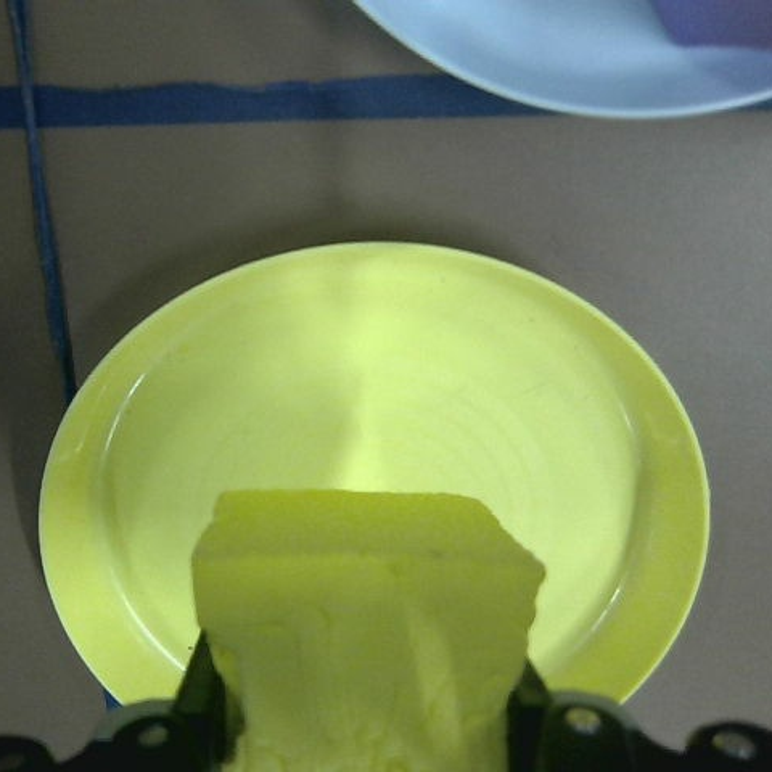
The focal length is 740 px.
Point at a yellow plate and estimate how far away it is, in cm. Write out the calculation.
Location: (343, 365)
Edge pixels: (45, 472), (703, 470)
Span in the image = √((703 − 45)² + (472 − 470)²) = 658 px
Real span ≈ 21.1 cm
Depth = focal length × real span ÷ span in the image = 740 × 21.1 ÷ 658 = 23.7 cm
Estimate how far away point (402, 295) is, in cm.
22.4
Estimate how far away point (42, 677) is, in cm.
29.1
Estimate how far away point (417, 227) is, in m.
0.225
